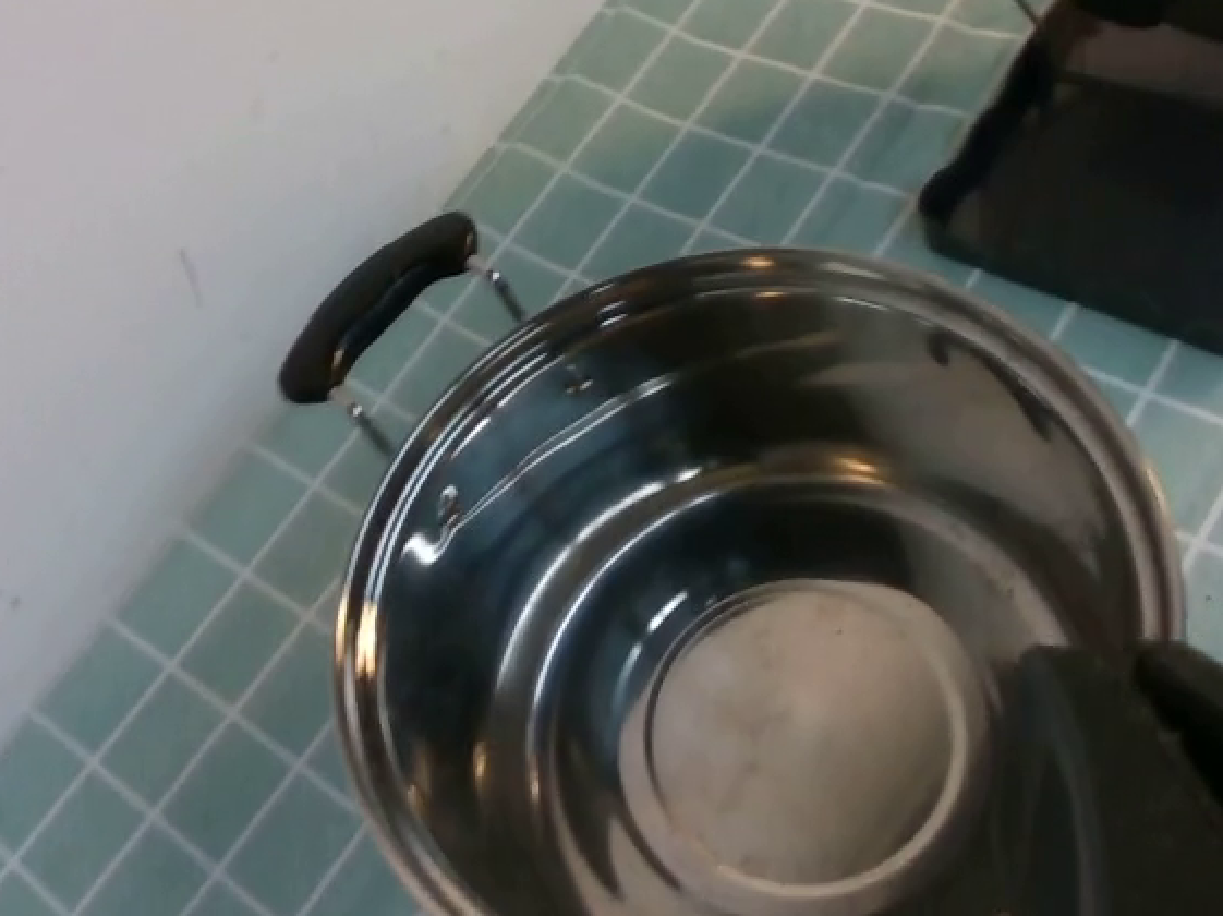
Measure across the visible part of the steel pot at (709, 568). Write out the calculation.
Physical size ≈ 23.8 cm
Opposite edges: (347, 583), (1178, 583)
Size in pixels = 1178 − 347 = 831 px
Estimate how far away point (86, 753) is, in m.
0.561
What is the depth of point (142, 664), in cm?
57.7
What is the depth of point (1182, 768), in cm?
8.8
